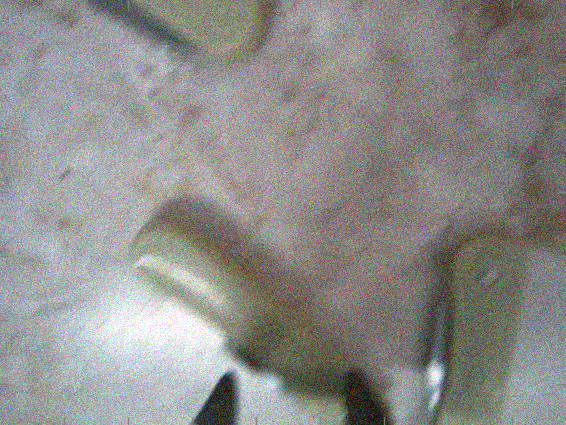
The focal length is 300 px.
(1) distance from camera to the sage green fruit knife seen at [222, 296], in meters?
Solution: 0.094
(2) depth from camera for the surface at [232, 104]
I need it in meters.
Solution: 0.090
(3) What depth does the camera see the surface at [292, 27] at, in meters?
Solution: 0.085
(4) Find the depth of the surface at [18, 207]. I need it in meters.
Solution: 0.101
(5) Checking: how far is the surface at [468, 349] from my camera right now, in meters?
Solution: 0.092
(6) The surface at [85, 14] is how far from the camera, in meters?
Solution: 0.088
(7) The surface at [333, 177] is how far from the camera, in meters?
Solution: 0.092
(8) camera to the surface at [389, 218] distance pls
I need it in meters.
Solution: 0.093
